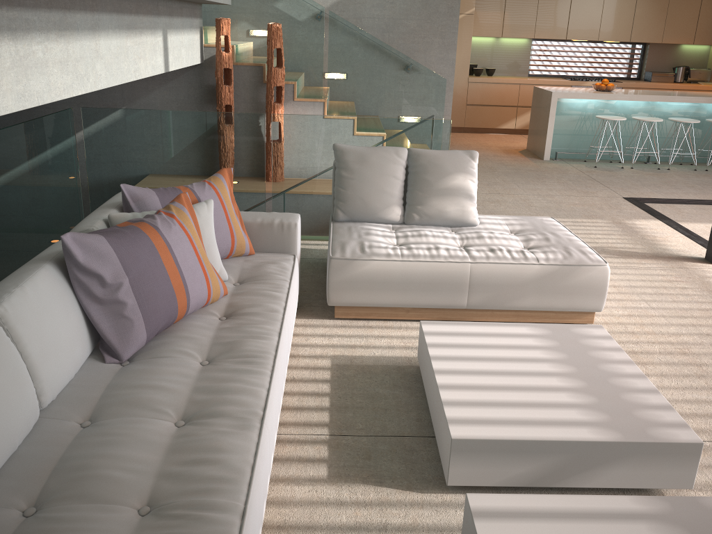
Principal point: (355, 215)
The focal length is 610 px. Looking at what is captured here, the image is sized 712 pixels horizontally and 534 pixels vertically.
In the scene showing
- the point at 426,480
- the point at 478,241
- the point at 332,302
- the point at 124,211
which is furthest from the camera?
the point at 478,241

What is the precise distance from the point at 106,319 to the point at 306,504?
39.2 inches

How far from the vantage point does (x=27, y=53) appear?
2.77m

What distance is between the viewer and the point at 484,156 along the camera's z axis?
27.1 feet

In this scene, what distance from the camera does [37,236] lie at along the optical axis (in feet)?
13.0

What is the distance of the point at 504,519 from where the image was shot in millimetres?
1796

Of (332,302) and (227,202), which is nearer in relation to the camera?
(227,202)

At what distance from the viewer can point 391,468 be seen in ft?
7.72

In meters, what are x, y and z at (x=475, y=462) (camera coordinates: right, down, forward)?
(0.42, 0.88, 2.18)

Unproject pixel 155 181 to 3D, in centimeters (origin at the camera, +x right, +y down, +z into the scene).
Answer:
(-151, -25, 464)

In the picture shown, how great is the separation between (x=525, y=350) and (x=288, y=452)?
3.69 feet

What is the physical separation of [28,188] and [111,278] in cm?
197

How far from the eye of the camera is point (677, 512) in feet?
6.07

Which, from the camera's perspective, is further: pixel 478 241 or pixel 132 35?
pixel 132 35

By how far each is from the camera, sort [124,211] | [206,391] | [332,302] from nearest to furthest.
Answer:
[206,391]
[124,211]
[332,302]

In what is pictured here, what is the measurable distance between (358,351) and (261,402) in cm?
118

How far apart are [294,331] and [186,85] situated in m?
3.91

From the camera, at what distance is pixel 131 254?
7.62 ft

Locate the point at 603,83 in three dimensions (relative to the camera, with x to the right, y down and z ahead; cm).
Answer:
(332, -176, 822)

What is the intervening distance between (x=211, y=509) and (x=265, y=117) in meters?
5.30

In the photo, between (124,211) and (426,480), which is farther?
(124,211)

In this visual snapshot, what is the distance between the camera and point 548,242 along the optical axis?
12.2 feet

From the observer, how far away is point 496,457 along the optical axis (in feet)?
7.12
